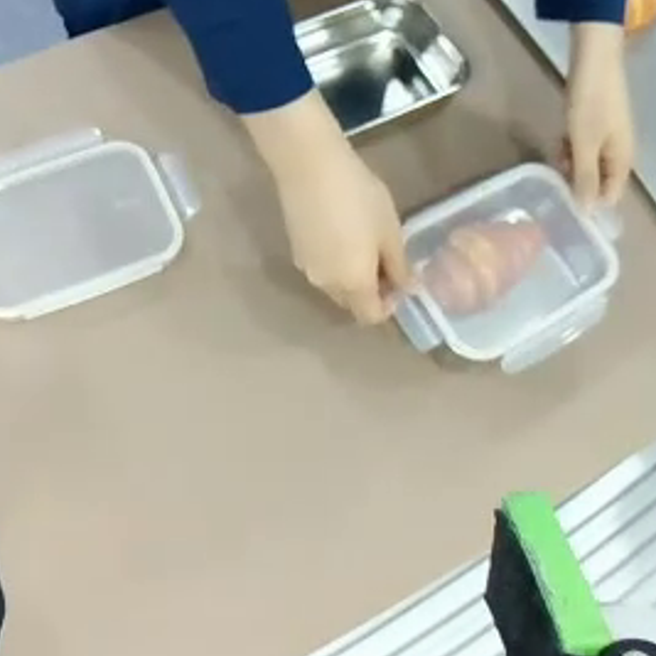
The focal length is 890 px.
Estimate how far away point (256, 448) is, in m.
0.70
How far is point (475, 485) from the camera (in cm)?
70.9
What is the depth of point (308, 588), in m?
0.66
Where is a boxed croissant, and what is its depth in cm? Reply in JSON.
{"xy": [517, 271], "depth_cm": 77.1}
